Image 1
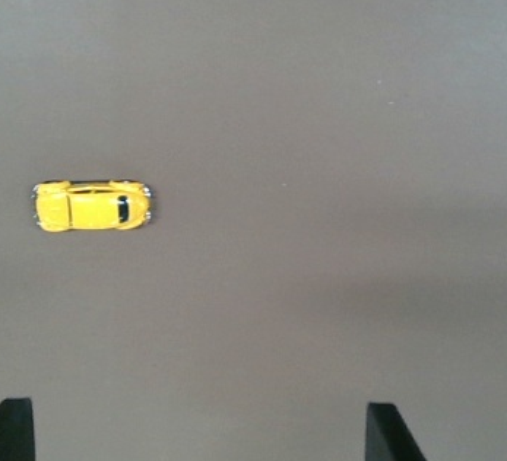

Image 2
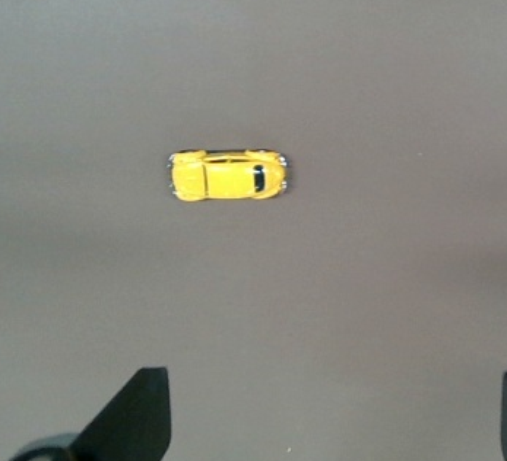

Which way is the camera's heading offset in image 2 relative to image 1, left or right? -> Left
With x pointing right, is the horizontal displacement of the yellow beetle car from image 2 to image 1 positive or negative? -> Negative
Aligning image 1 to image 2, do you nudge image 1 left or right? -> Right
